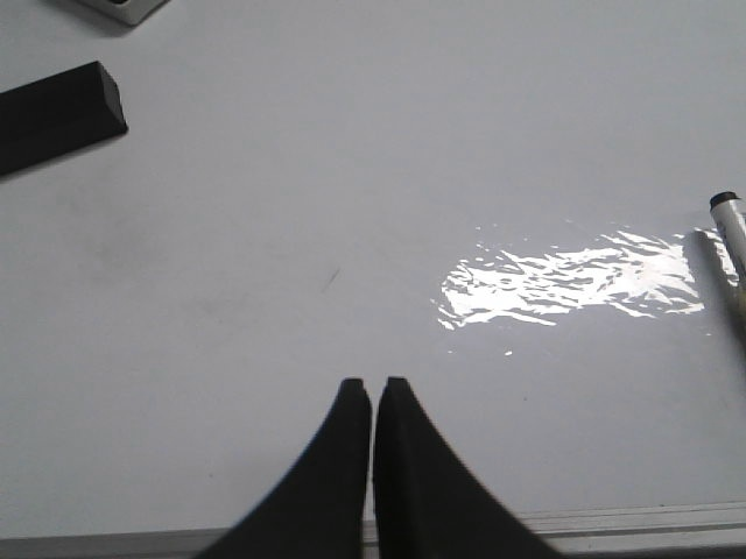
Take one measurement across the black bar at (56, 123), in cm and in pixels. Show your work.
Physical size ≈ 5.2 cm
Edges: (41, 79), (67, 154)
Size in the image = sqrt((67 - 41)^2 + (154 - 79)^2) = 79 px
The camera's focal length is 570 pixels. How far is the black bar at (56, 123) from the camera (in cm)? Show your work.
Depth = focal length * physical size / size in the image = 570 * 5.2 / 79 = 37.5 cm
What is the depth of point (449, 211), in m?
0.35
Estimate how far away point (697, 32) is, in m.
0.40
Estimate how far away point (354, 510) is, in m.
0.07
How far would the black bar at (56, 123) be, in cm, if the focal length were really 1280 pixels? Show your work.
Depth = focal length * physical size / size in the image = 1280 * 5.2 / 79 = 84.3 cm
